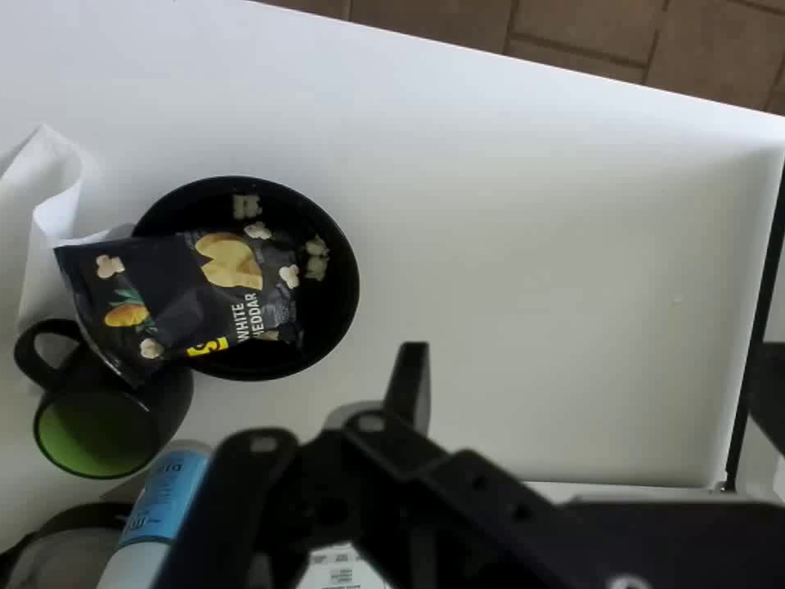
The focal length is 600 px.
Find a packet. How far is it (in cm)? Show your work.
Pixel: (186, 293)
Endpoints: (188, 231), (203, 353)
Size in pixels = √((203 − 188)² + (353 − 231)²) = 123 px
Actual size ≈ 9.5 cm
Distance from the camera = focal length × actual size ÷ size in pixels = 600 × 9.5 ÷ 123 = 46.3 cm
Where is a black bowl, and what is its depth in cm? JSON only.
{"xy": [194, 207], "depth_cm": 46.6}
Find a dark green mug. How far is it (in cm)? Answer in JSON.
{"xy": [106, 424], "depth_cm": 45.8}
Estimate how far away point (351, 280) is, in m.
0.514
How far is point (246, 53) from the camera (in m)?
0.466
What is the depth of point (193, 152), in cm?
49.1
